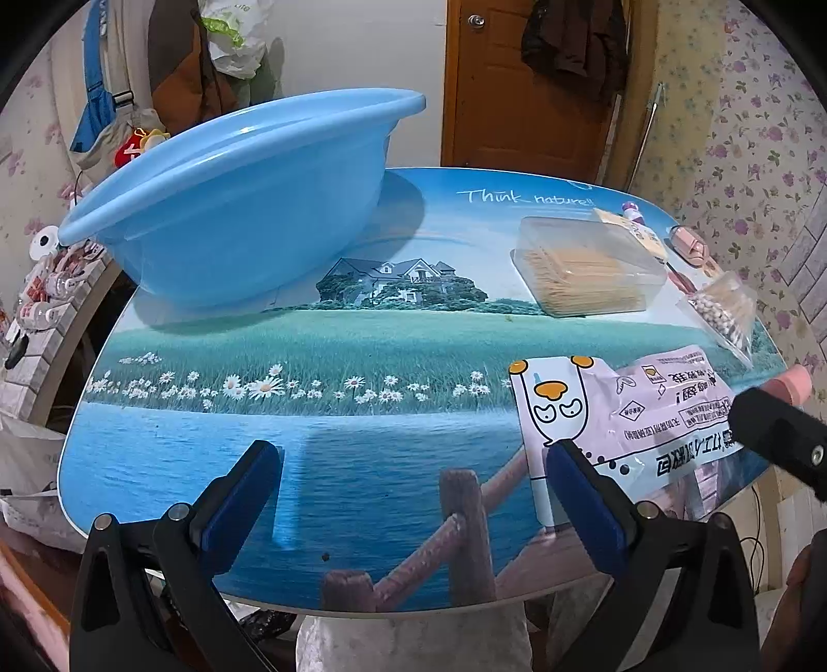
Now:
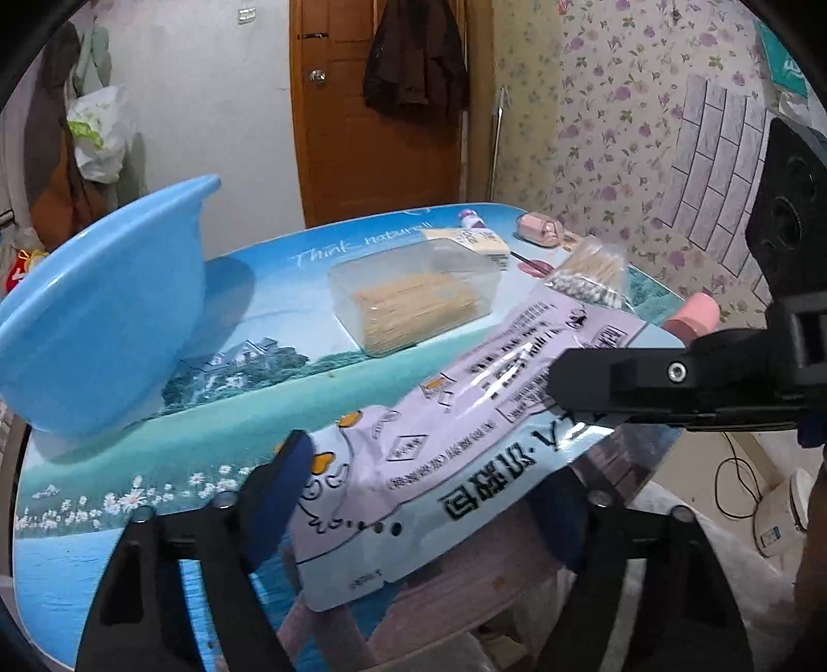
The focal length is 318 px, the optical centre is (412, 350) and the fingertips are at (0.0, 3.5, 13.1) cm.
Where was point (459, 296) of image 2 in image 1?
[629, 287]
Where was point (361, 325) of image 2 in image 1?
[539, 281]
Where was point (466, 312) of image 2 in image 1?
[628, 303]
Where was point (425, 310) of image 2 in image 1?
[599, 289]
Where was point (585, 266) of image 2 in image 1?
[724, 299]
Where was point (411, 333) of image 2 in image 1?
[585, 305]
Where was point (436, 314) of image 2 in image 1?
[607, 296]
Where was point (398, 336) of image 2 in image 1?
[575, 304]
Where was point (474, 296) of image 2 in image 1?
[640, 292]
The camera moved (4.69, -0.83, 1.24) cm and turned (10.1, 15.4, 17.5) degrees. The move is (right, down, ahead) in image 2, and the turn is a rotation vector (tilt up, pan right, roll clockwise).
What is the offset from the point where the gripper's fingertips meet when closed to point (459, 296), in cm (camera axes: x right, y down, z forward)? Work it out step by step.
In image 1: (629, 287)
Lens distortion: too large to triangulate
Estimated depth ≈ 19.2 cm
Right of the camera = (x − centre x) × depth / focal length = (459 − 412) × 19.2 / 318 = 2.8 cm
Down from the camera = (y − centre y) × depth / focal length = (296 − 350) × 19.2 / 318 = -3.3 cm
From the fingertips = (right, down, depth) − fingertips = (2.8, -3.3, 19.2) − (0.0, 3.5, 13.1) = (2.8, -6.8, 6.1) cm
If I closed now, would that point be between the fingertips? no
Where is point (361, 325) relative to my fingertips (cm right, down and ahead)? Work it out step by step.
In image 1: (539, 281)
Lens distortion: too large to triangulate
Estimated depth ≈ 17.9 cm
Right of the camera = (x − centre x) × depth / focal length = (361 − 412) × 17.9 / 318 = -2.9 cm
Down from the camera = (y − centre y) × depth / focal length = (325 − 350) × 17.9 / 318 = -1.4 cm
From the fingertips = (right, down, depth) − fingertips = (-2.9, -1.4, 17.9) − (0.0, 3.5, 13.1) = (-2.9, -4.9, 4.8) cm
If I closed now, would that point be between the fingertips? no
